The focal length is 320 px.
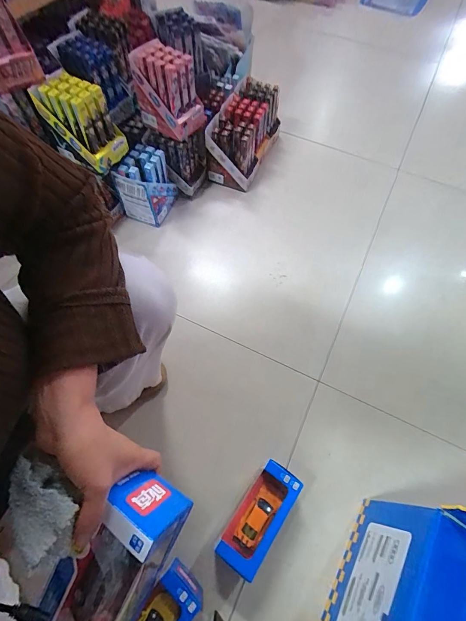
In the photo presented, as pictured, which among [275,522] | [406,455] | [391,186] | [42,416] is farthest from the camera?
[391,186]

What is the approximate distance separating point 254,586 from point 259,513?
4.52 inches

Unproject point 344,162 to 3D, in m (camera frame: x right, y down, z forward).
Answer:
(0.390, -0.516, 1.120)

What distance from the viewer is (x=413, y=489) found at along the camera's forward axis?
24.11 inches

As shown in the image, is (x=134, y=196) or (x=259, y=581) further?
(x=134, y=196)

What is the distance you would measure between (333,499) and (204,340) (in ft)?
1.377

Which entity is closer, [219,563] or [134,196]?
[219,563]

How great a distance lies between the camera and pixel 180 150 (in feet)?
2.922

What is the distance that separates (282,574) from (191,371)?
1.344 ft

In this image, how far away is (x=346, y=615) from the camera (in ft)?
1.530

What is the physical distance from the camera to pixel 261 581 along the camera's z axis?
550 millimetres

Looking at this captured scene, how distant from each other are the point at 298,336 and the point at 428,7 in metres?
1.868

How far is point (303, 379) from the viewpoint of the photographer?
0.718 metres

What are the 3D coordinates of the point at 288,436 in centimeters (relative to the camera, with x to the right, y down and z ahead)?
(11.5, 26.4, 66.6)

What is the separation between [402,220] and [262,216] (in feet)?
1.557

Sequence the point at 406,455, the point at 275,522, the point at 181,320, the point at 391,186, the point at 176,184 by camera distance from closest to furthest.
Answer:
the point at 275,522 < the point at 406,455 < the point at 181,320 < the point at 176,184 < the point at 391,186

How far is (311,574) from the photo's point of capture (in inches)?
21.82

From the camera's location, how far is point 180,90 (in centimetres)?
80.6

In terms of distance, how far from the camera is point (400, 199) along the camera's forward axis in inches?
40.97

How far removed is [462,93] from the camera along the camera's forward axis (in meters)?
1.403

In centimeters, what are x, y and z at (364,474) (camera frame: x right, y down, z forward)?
(25.9, 32.4, 63.2)

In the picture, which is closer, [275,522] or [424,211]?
[275,522]

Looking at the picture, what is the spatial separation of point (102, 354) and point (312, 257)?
2.297 feet
